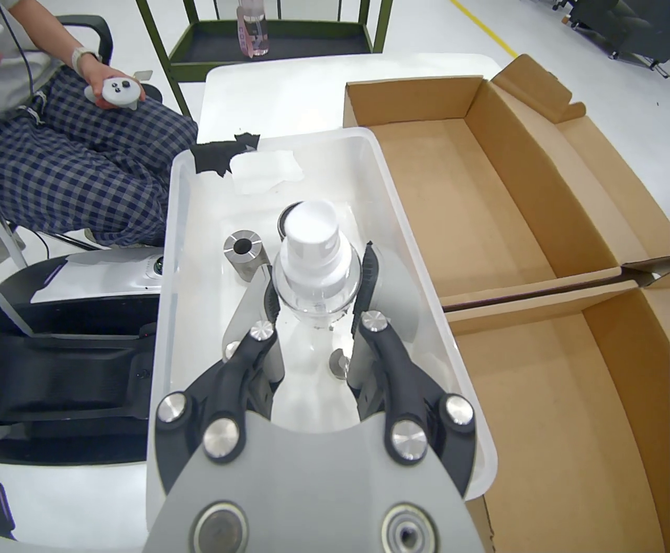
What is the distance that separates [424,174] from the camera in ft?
1.138

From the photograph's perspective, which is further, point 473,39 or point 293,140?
point 473,39

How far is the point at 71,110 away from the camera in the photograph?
457 millimetres

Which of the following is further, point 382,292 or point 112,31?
point 112,31

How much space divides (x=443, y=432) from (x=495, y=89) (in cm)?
45.1

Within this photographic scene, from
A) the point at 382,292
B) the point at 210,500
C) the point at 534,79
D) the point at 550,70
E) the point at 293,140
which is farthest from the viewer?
the point at 550,70

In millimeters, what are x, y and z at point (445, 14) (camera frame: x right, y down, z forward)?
(1046, -2182, 2003)

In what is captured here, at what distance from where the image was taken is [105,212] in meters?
0.436

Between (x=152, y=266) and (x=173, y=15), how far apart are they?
2.584 meters

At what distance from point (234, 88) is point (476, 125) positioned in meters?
0.416

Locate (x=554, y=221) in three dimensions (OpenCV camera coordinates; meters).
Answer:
(0.266, -0.049, 0.274)

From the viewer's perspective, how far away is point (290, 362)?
245 mm

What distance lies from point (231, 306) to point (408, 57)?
571mm

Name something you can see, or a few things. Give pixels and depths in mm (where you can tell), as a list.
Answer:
- clear bin (174,209)
- metal sleeve (243,253): 256 mm

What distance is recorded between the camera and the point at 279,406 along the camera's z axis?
0.228 m

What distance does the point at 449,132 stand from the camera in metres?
0.383

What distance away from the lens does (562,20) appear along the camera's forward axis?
6.954ft

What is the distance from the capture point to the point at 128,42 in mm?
1649
